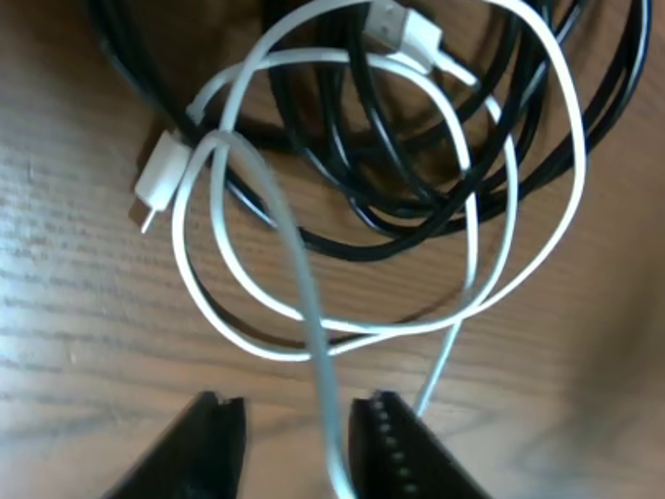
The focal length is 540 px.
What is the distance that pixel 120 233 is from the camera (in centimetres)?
13.3

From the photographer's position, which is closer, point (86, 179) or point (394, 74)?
point (86, 179)

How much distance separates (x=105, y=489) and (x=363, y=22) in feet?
0.533

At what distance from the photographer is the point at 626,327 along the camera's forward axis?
302mm

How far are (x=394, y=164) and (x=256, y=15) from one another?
2.06 inches

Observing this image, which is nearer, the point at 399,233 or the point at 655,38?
the point at 399,233

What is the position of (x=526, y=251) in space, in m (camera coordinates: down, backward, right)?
(0.001, -0.223, 0.079)

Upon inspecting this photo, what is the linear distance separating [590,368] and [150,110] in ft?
0.910

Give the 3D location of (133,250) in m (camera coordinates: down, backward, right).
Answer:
(0.000, -0.137, -0.052)

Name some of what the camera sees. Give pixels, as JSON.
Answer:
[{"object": "white cable", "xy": [312, 324]}, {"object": "black cables", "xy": [107, 36]}]

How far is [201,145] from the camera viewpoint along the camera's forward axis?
12.0 centimetres

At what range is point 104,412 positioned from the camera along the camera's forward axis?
0.157 m

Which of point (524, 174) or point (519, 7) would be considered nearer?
point (519, 7)

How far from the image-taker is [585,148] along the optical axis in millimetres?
172

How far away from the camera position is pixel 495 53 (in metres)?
0.159

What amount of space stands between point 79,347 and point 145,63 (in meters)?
0.080

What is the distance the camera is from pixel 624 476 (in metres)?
0.424

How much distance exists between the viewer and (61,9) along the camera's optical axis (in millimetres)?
104
